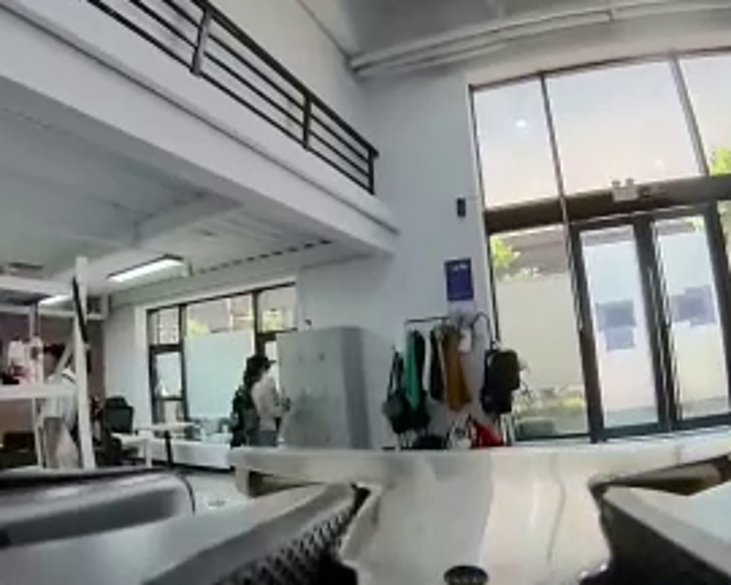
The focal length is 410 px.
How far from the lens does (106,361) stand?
644.1 cm

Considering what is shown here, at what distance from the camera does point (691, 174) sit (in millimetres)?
3313

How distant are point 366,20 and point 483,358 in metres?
4.31

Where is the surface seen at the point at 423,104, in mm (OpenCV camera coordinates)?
(620, -2256, 4596)

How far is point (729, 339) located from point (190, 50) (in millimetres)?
5291

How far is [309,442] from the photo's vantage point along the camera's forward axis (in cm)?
431.4

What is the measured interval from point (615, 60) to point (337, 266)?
414.3cm

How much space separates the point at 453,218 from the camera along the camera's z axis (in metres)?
4.26

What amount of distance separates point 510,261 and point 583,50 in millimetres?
2615

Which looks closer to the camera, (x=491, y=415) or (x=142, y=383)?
(x=491, y=415)

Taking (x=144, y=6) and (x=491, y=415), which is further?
(x=491, y=415)

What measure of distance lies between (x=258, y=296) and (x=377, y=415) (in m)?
2.30

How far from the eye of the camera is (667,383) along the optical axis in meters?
3.31

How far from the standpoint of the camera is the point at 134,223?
373.3cm

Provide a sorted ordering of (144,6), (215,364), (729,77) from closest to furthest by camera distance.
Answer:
(144,6)
(729,77)
(215,364)

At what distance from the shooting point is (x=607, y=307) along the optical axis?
3.68 metres

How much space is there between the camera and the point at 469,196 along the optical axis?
4203mm

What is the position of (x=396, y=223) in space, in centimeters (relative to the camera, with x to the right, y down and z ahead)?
(33.2, -76.9, 452.7)

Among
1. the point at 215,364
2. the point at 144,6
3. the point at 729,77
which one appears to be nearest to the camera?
the point at 144,6

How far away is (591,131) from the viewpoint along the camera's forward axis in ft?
12.73

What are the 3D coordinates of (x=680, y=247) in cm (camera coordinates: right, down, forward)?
(320.9, -47.5, 335.6)

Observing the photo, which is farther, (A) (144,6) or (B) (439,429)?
(B) (439,429)

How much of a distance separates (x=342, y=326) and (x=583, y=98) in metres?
3.76
